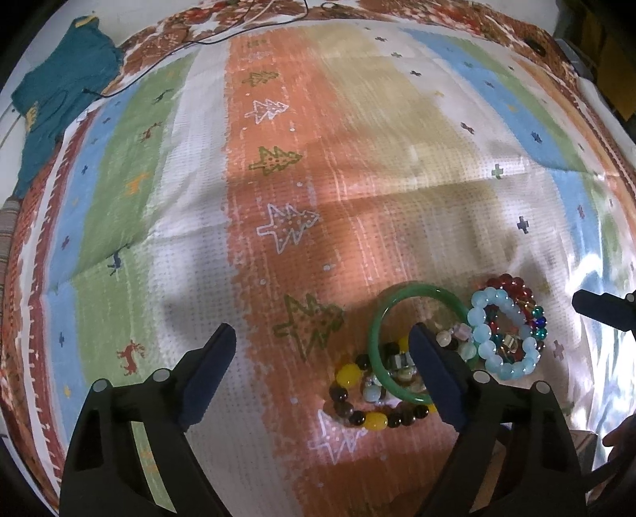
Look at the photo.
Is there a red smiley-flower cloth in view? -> no
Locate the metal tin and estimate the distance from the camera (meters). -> can't see any metal tin
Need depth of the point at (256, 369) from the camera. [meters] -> 0.129
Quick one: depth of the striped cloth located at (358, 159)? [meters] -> 0.176
